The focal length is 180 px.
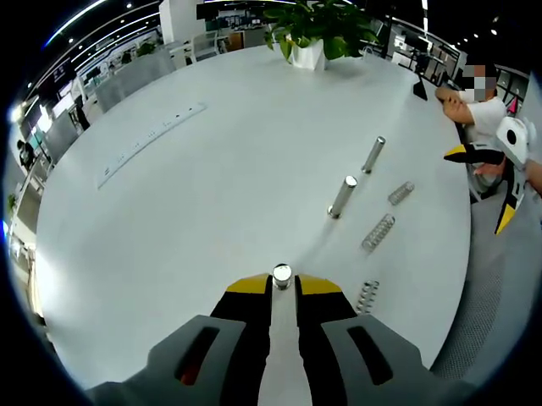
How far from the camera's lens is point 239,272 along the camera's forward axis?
161mm

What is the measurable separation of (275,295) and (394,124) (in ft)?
1.315

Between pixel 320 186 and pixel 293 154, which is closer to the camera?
pixel 320 186

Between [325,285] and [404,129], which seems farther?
[404,129]

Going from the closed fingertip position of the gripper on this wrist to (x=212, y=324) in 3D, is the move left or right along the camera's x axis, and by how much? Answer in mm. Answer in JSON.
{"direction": "left", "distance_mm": 31}

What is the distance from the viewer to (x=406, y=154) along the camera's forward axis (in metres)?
0.260

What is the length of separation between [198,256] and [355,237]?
0.169 meters

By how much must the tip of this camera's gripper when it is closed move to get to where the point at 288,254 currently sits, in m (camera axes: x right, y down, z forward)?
(0.006, -0.003, 0.056)

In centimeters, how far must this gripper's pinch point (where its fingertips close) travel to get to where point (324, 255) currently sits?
7.0

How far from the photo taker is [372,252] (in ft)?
0.556

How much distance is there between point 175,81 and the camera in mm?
509

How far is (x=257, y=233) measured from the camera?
0.185 m

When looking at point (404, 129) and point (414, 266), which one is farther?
point (404, 129)

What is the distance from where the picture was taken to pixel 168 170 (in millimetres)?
236

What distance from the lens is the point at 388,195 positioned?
0.210 m

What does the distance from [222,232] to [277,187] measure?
84mm

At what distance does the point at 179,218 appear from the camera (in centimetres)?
19.3

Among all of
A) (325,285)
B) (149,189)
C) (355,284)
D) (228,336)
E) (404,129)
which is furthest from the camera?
(404,129)

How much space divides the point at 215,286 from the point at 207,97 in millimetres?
420

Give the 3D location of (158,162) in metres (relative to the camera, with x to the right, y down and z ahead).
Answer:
(-0.199, -0.058, 0.247)

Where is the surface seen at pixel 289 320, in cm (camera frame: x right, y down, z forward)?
(1.0, 11.2, 13.5)

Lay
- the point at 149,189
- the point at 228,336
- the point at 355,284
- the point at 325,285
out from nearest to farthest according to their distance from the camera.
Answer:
the point at 228,336 → the point at 325,285 → the point at 355,284 → the point at 149,189

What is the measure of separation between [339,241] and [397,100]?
528 millimetres

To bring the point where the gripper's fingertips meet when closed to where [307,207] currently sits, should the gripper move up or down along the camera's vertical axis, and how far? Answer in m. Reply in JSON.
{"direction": "up", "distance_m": 0.047}

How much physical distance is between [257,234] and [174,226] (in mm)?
104

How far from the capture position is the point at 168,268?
0.158 metres

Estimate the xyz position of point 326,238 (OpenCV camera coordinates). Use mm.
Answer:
(50, 43, 180)
